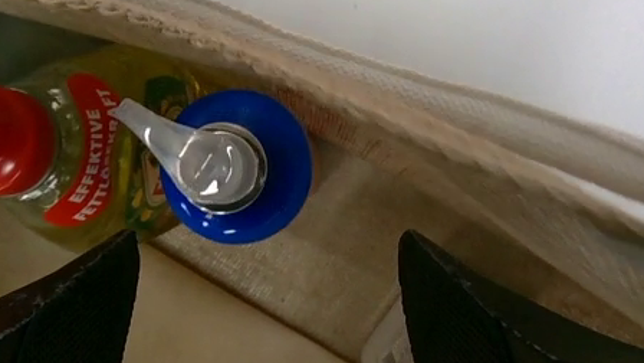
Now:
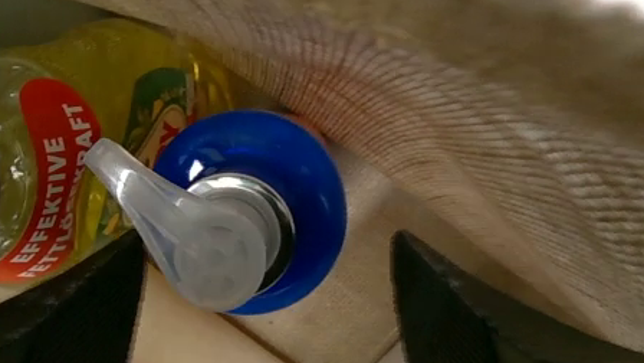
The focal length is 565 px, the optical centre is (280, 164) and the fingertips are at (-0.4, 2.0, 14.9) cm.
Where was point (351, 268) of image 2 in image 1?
[345, 243]
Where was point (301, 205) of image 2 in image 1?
[274, 151]
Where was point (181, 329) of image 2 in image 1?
[204, 309]
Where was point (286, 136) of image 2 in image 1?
[261, 104]
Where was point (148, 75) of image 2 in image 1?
[156, 79]
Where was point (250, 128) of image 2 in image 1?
[236, 100]
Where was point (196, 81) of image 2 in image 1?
[195, 92]
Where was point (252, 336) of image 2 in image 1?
[268, 313]
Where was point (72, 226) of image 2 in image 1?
[109, 178]
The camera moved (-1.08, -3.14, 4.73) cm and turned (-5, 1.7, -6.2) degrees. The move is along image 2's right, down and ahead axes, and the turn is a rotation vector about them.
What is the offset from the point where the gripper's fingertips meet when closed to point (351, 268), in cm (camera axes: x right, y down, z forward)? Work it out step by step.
Same point in image 1: (345, 243)
Lens distortion: small
Corrected for the turn = (345, 243) rotated by (5, -1.7, 6.2) degrees = (321, 199)
Shift in y = 199 - 268 = -69 px
Pixels from centre = 199 - 164 = 35 px
Depth = (focal length * move down - pixels from centre * move ahead) / shift = (565 * (-3.14) - 35 * 4.73) / (-69) = (-1774.1 - 165.55) / (-69) = -1939.65 / (-69) = 28.1 cm
Right of the camera = (x - centre x) * depth / focal length = (351 - 280) * 28.1 / 565 = 3.5 cm
Down from the camera = (y - centre y) * depth / focal length = (268 - 164) * 28.1 / 565 = 5.2 cm
From the fingertips = (right, down, depth) - fingertips = (3.5, 5.2, 28.1) - (-0.4, 2.0, 14.9) = (3.9, 3.2, 13.2) cm
Between the fingers? no
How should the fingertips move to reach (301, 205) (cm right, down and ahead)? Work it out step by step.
Same point in image 1: (274, 151)
Lens distortion: small
Corrected for the turn = (274, 151) rotated by (5, -1.7, 6.2) degrees = (261, 100)
Shift in y = 100 - 205 = -105 px
Pixels from centre = 100 - 164 = -64 px
Depth = (focal length * move down - pixels from centre * move ahead) / shift = (565 * (-3.14) - (-64) * 4.73) / (-105) = (-1774.1 - (-302.72)) / (-105) = -1471.38 / (-105) = 14.0 cm
Right of the camera = (x - centre x) * depth / focal length = (301 - 280) * 14.0 / 565 = 0.5 cm
Down from the camera = (y - centre y) * depth / focal length = (205 - 164) * 14.0 / 565 = 1.0 cm
From the fingertips = (right, down, depth) - fingertips = (0.5, 1.0, 14.0) - (-0.4, 2.0, 14.9) = (0.9, -1.0, -0.9) cm
Between the fingers? maybe
